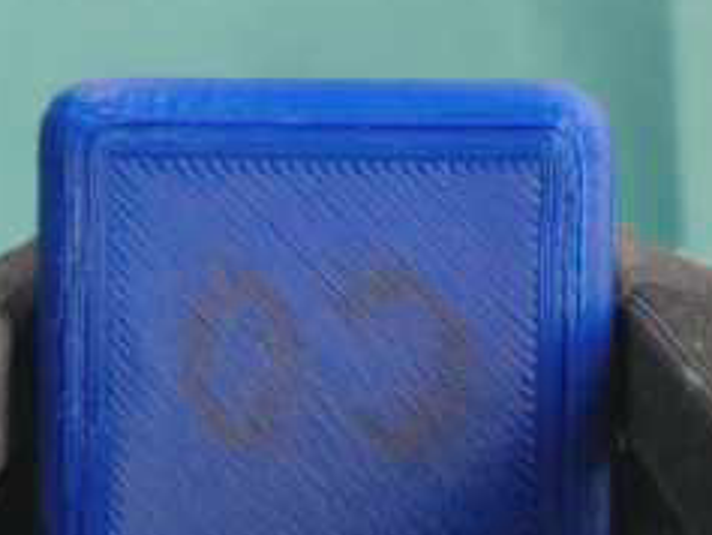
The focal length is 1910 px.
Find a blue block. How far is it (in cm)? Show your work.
Pixel: (331, 296)
Opposite edges: (41, 349), (609, 357)
Size in the image = sqrt((609 - 41)^2 + (357 - 349)^2) = 568 px
True size: about 4.2 cm
Depth = focal length * true size / size in the image = 1910 * 4.2 / 568 = 14.1 cm
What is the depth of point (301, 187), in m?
0.140
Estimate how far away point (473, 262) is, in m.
0.140
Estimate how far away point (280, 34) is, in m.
0.464
